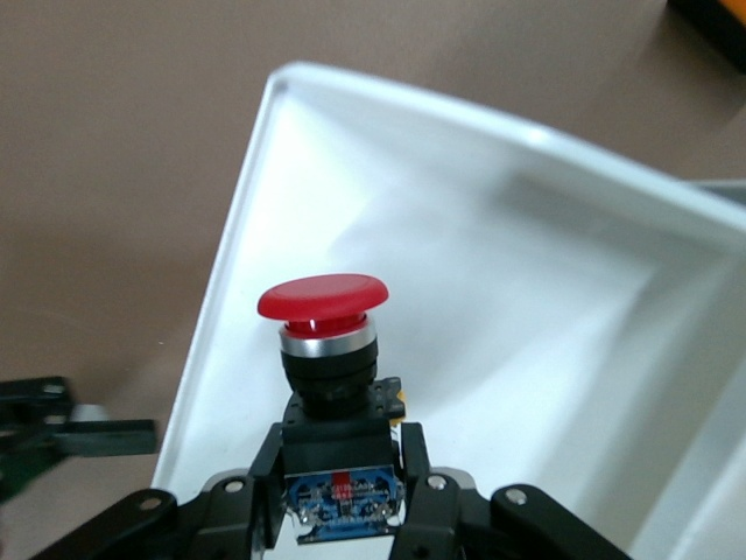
What does the red cap @ (324, 306) measure lengthwise?
[A] 3.9 centimetres [B] 1.4 centimetres [C] 2.4 centimetres [D] 0.9 centimetres
-> [A] 3.9 centimetres
How far away does the red cap @ (324, 306) sit from the point where this was shot?
[A] 7.7 centimetres [B] 13.2 centimetres
-> [B] 13.2 centimetres
